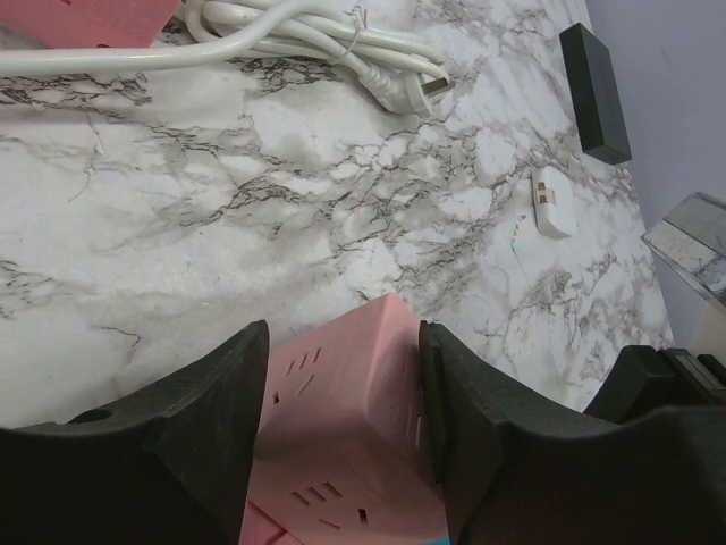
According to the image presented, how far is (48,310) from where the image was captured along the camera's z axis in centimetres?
15.5

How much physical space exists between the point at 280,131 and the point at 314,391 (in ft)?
0.505

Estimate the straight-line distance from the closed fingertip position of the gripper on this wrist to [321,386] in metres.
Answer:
0.020

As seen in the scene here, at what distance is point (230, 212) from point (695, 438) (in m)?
0.202

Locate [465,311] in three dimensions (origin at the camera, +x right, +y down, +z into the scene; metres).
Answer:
(0.071, 0.024, 0.319)

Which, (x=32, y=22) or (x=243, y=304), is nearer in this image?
(x=32, y=22)

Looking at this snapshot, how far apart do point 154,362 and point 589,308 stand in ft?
1.409

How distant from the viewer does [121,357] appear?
6.62 inches

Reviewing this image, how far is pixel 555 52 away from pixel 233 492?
0.596m

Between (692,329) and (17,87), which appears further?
(692,329)

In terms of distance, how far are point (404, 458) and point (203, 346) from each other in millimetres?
109

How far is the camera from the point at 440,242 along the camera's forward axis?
313mm

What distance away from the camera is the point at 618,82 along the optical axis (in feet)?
2.183

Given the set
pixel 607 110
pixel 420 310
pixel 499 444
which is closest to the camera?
pixel 499 444

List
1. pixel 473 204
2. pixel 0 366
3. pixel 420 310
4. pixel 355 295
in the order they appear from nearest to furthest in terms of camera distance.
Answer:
pixel 0 366
pixel 355 295
pixel 420 310
pixel 473 204

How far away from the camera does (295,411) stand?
13.6 cm

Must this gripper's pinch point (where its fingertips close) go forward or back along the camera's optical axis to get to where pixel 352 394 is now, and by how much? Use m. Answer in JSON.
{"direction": "back", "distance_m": 0.027}

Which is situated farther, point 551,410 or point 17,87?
point 17,87

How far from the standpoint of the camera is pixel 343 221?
0.256 m

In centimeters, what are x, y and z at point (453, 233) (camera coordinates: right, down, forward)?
(6.3, -3.3, 32.6)

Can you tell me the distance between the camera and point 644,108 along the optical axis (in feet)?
2.124

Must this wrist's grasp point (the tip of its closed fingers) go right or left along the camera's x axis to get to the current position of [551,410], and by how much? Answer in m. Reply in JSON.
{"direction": "right", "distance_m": 0.039}

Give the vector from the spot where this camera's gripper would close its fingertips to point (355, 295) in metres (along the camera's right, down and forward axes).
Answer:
(0.000, -0.009, 0.103)

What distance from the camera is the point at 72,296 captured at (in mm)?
161

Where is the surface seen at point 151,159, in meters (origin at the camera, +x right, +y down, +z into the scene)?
(-0.092, -0.051, 0.189)

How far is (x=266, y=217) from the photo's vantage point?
0.727ft

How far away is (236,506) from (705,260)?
0.483ft
